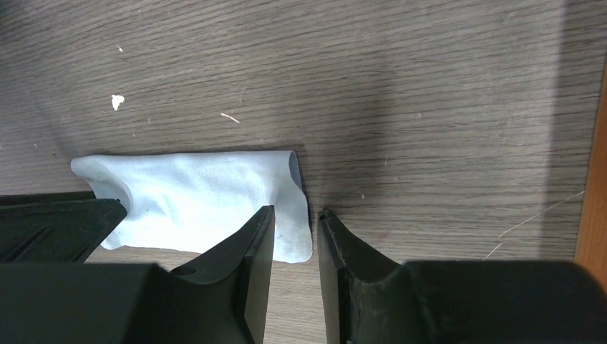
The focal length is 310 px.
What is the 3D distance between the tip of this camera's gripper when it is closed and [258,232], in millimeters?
44

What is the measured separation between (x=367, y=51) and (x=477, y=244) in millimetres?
93

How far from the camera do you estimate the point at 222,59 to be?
0.430 feet

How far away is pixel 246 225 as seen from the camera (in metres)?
0.116

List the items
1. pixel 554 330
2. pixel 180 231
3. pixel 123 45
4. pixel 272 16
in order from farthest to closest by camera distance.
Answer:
1. pixel 180 231
2. pixel 123 45
3. pixel 272 16
4. pixel 554 330

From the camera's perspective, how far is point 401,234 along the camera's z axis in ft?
0.466

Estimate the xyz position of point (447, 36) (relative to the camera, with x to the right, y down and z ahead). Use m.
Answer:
(0.050, -0.047, 0.103)

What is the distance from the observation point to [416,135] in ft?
0.396

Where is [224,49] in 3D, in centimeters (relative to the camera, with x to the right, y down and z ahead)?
(-3.1, -5.3, 12.9)

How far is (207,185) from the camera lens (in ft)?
0.518

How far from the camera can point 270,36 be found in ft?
0.396

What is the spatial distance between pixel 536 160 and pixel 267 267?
107mm

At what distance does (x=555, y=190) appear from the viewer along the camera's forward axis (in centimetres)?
11.4

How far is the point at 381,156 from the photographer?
129 mm

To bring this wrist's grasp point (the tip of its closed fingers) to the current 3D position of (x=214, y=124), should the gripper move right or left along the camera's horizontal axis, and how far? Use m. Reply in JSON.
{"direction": "left", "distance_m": 0.037}

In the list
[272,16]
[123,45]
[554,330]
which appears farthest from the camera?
[123,45]

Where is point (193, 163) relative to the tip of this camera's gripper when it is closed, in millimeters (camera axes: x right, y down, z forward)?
(-50, -24, 5)

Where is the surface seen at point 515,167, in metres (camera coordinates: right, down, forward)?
(0.081, -0.003, 0.115)

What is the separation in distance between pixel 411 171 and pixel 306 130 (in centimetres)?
4.7

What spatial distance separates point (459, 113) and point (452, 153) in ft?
0.052

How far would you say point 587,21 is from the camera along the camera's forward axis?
91 mm

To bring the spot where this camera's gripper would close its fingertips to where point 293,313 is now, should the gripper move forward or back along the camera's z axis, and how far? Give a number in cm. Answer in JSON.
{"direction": "forward", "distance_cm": 3.9}

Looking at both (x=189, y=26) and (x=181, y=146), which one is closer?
(x=189, y=26)

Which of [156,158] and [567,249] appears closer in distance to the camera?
[567,249]

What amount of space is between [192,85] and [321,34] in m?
0.064

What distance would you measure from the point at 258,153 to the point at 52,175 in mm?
155
